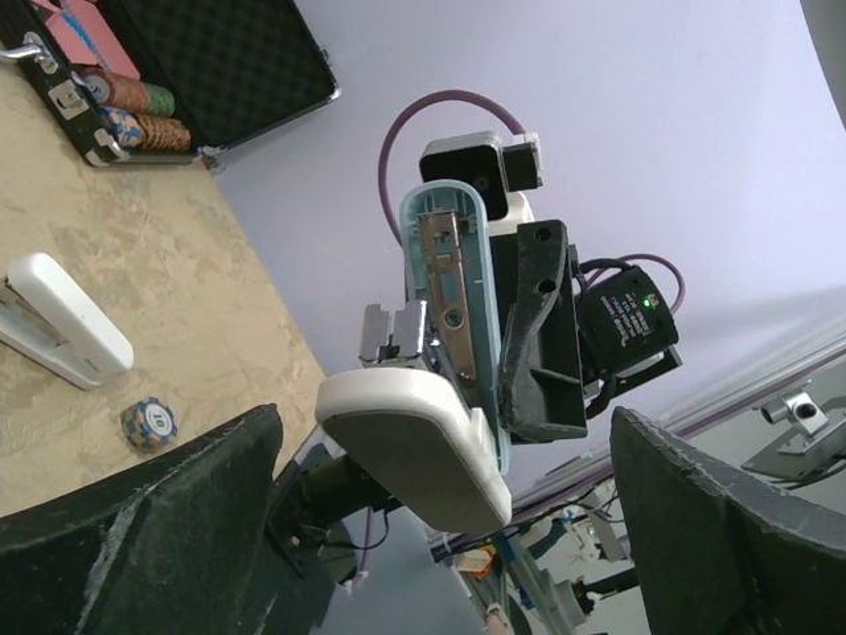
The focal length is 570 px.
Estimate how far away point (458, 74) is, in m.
0.83
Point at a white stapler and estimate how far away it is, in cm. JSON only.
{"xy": [40, 319], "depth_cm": 36.4}
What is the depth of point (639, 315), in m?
0.33
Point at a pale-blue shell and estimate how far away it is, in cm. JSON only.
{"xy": [415, 253], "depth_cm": 18.6}
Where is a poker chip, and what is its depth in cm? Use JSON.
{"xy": [150, 421], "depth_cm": 43.3}
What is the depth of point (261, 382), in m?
0.67
